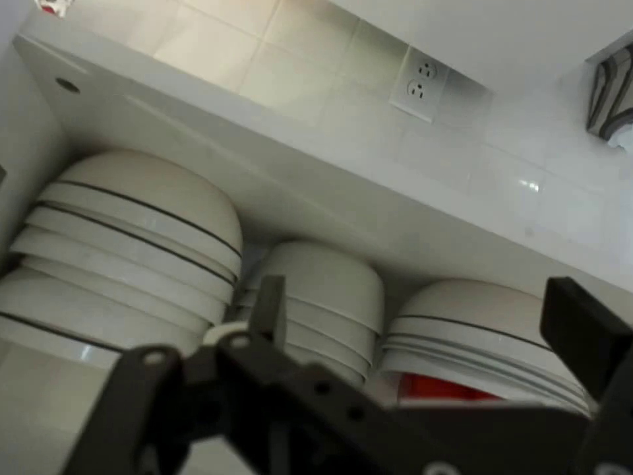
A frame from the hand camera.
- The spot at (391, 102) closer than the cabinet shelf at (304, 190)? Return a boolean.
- False
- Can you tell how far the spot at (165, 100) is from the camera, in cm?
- From where the picture was taken, the spot at (165, 100) is about 29.2cm away.
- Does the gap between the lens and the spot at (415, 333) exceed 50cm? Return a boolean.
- False
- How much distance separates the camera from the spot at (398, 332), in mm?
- The camera sees the spot at (398, 332) at a depth of 422mm.
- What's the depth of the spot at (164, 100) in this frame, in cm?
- The spot at (164, 100) lies at roughly 29.2cm from the camera.
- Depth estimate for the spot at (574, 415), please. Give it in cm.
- From the lens, the spot at (574, 415) is about 9.0cm away.
